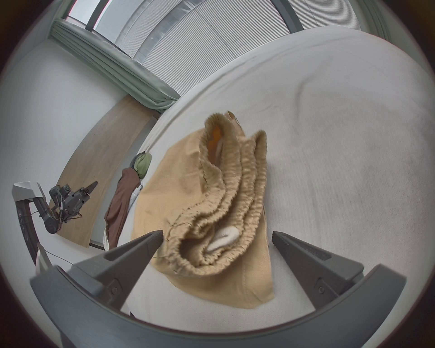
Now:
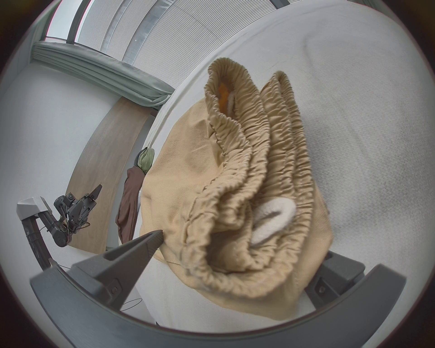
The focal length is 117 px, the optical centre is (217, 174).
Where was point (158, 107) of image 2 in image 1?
[162, 111]
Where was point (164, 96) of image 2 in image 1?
[169, 101]
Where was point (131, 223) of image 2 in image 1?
[121, 222]
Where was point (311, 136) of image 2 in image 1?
[275, 184]
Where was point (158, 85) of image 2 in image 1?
[165, 89]
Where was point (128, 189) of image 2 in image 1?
[121, 189]
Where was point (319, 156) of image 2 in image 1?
[277, 200]
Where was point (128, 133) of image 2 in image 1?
[128, 132]
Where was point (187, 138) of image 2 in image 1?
[184, 163]
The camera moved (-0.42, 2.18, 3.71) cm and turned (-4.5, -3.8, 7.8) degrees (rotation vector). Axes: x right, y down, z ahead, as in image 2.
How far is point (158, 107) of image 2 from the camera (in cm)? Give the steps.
Same point in image 1: (162, 111)
Lens distortion: too large to triangulate
Depth: about 110.3 cm
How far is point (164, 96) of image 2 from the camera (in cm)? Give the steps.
Same point in image 1: (169, 101)
Lens distortion: too large to triangulate
Depth: about 103.0 cm
